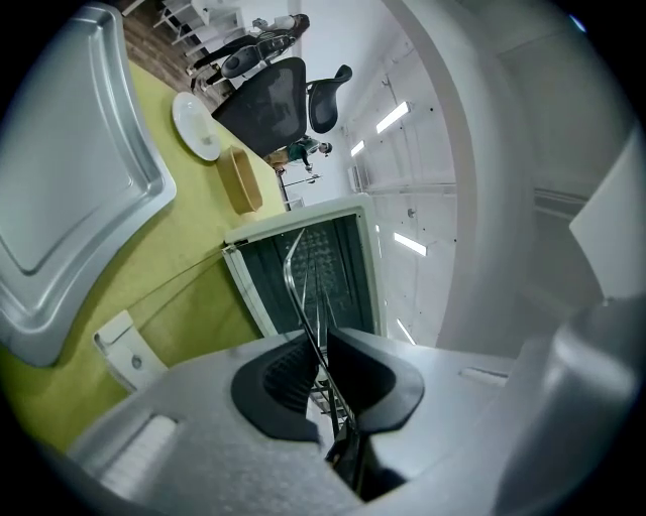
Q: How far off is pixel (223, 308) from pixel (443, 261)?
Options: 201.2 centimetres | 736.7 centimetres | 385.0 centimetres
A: 385.0 centimetres
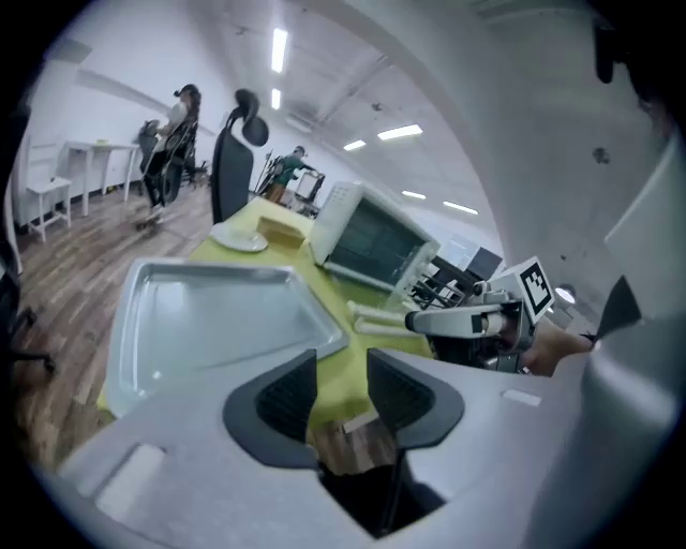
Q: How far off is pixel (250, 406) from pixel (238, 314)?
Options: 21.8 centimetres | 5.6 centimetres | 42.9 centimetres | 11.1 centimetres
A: 21.8 centimetres
